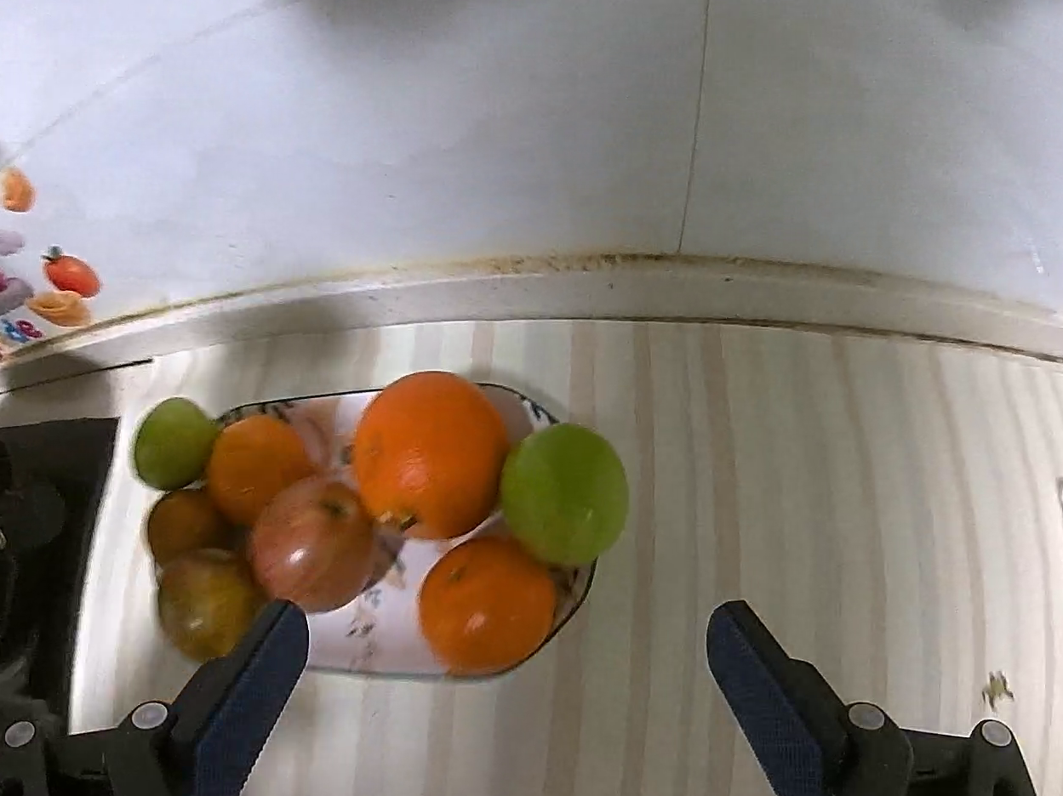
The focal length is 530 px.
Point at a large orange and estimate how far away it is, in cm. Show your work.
Location: (431, 444)
Endpoints: (410, 535), (446, 373)
Span in the image = sqrt((446 - 410)**2 + (535 - 373)**2) = 166 px
Real span ~ 7.6 cm
Distance from the camera = focal length * real span / span in the image = 530 * 7.6 / 166 = 24.3 cm
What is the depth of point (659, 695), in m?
0.242
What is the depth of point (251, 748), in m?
0.079
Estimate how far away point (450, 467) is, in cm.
22.4
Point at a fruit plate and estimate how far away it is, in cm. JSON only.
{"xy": [369, 635], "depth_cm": 26.4}
